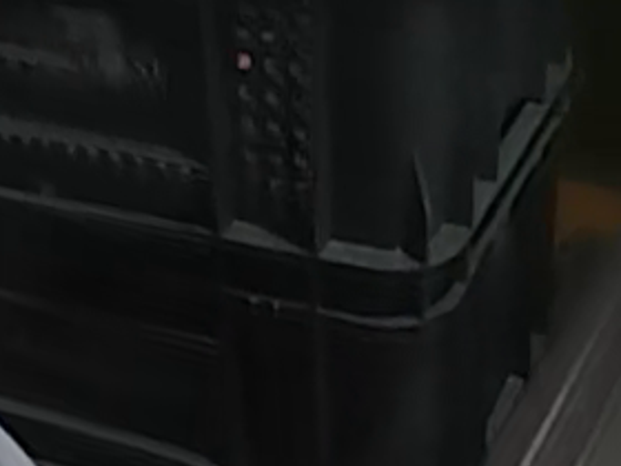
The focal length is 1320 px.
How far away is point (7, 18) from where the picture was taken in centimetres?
80.6

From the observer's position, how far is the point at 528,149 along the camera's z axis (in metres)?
0.926

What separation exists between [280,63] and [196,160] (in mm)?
102

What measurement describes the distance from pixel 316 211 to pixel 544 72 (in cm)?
27.6

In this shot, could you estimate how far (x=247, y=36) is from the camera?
2.347ft

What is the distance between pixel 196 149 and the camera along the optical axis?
0.790 meters

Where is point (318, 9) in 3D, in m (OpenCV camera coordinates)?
(0.004, -0.121, 0.713)

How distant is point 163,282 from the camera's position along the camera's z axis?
85.1cm

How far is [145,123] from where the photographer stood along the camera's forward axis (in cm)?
80.2

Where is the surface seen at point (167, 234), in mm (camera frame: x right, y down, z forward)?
(-90, 1, 827)

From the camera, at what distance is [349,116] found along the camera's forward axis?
2.651 ft

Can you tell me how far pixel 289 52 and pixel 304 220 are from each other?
117mm

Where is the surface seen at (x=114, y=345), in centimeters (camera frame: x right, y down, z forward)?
(-13.2, 7.5, 89.1)

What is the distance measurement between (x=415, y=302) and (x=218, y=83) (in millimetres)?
176

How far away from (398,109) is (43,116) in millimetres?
224

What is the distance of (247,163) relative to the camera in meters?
0.778

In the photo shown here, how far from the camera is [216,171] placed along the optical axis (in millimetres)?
792

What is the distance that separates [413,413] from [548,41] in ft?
1.063
